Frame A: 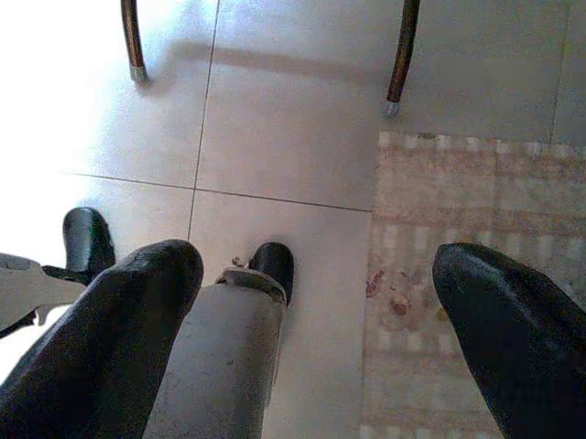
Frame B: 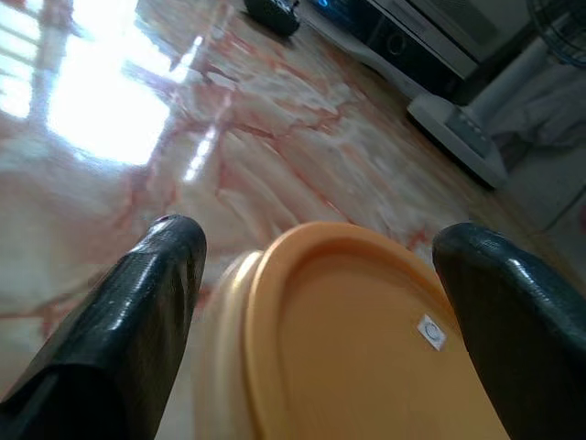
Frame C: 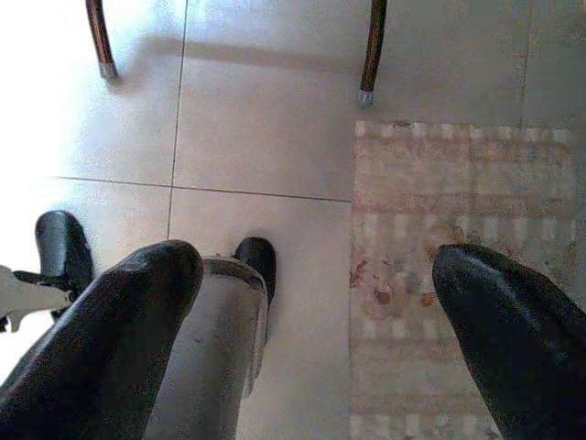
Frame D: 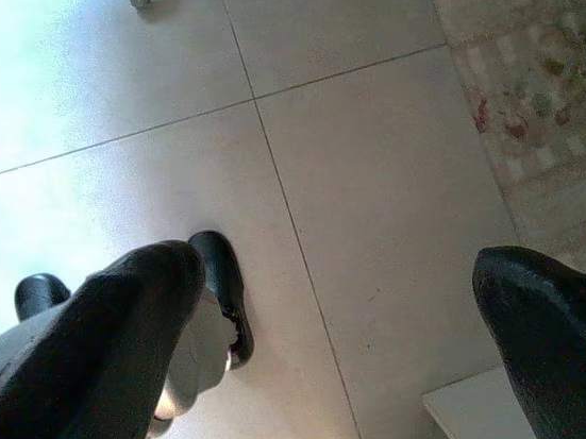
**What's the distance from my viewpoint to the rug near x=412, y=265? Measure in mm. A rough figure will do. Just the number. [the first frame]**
618

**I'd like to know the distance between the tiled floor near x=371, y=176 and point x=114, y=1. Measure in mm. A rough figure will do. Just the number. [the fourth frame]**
436

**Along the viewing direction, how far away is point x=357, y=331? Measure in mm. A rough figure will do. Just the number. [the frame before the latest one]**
621

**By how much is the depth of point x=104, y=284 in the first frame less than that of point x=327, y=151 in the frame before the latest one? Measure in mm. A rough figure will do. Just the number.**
542

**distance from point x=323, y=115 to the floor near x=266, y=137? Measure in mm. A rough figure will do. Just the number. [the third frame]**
102

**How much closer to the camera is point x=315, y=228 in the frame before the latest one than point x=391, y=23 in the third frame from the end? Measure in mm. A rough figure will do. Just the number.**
277

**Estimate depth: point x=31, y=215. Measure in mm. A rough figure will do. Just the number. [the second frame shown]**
151

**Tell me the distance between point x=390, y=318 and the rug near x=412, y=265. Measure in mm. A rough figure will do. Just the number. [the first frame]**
95

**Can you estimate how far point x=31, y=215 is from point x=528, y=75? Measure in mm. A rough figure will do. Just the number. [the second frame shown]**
825

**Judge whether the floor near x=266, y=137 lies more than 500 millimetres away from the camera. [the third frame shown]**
Yes

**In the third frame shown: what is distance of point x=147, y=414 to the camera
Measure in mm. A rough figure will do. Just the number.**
76

